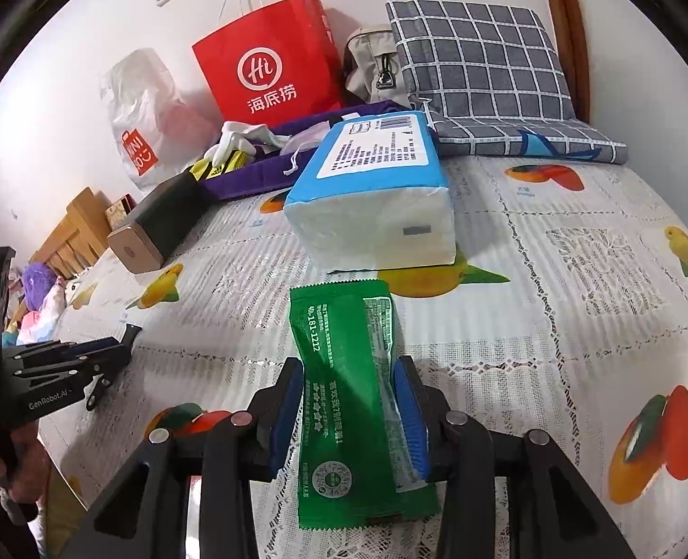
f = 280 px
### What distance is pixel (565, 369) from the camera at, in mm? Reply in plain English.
Pixel (565, 369) sits 95 millimetres from the camera.

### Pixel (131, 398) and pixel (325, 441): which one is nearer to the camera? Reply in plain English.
Between pixel (131, 398) and pixel (325, 441), the one more in the foreground is pixel (325, 441).

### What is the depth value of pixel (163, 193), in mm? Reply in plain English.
The picture puts pixel (163, 193) at a depth of 274 millimetres.

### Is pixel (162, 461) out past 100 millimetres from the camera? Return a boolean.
False

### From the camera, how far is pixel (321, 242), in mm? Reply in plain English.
Pixel (321, 242) appears at a camera distance of 163 millimetres.

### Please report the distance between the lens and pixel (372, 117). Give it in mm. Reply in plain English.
The range from the camera to pixel (372, 117) is 229 millimetres.

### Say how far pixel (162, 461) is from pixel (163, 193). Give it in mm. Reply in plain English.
Between pixel (162, 461) and pixel (163, 193), the distance is 317 millimetres.

